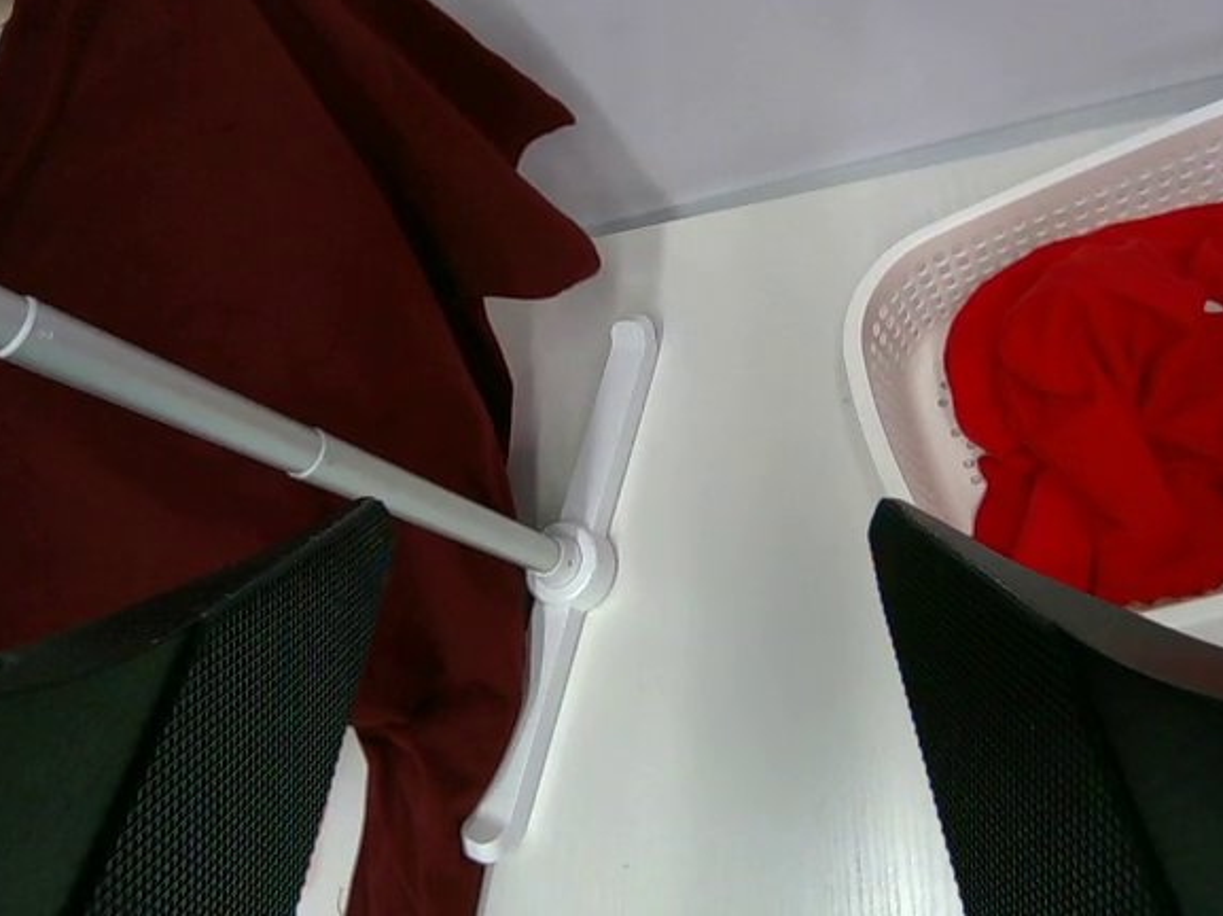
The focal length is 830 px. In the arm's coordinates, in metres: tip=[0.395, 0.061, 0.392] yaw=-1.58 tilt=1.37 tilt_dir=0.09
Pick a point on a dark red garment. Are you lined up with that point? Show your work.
Dark red garment: pixel (236, 153)
Where the gripper would land if lowered straight down: (914, 716)
Error right in the picture: about -0.205 m
Error up in the picture: about 0.201 m
Picture right, in the arm's axes = (cos(yaw), sin(yaw)) = (cos(-1.58), sin(-1.58)) = (-0.009, -1.000)
Picture up, in the arm's axes = (-sin(yaw), cos(yaw)) = (1.000, -0.009)
Move = error right * picture right + error up * picture up = -0.205 * (-0.009, -1.000) + 0.201 * (1.000, -0.009) = (0.203, 0.203) m
New position = tip + move = (0.395, 0.061) + (0.203, 0.203) = (0.598, 0.264) m
Length of the move = sqrt(0.203^2 + 0.203^2) = 0.287 m
Lined up (within 0.02 m)? 0.287 >= 0.02, so no
